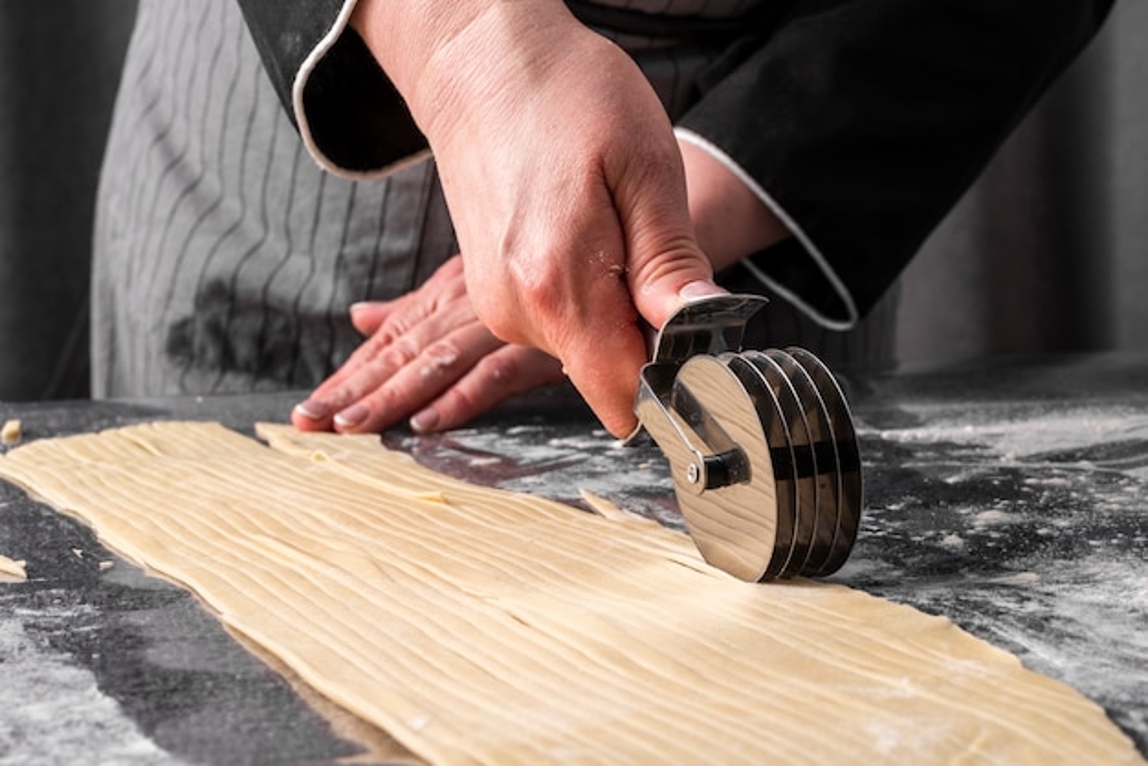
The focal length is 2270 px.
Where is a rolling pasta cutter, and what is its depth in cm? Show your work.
Position in the image: (752, 446)
Edge pixels: (683, 306), (818, 574)
Size in the image = sqrt((818 - 683)^2 + (574 - 306)^2) = 300 px
Physical size ≈ 8.8 cm
Depth = focal length * physical size / size in the image = 2270 * 8.8 / 300 = 66.6 cm
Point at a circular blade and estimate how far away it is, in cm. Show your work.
Position in the image: (844, 460)
Edge pixels: (820, 360), (840, 567)
Size in the image = sqrt((840 - 820)^2 + (567 - 360)^2) = 208 px
Physical size ≈ 6.1 cm
Depth = focal length * physical size / size in the image = 2270 * 6.1 / 208 = 66.6 cm
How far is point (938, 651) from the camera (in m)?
0.619
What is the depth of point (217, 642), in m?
0.636
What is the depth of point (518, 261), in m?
0.752
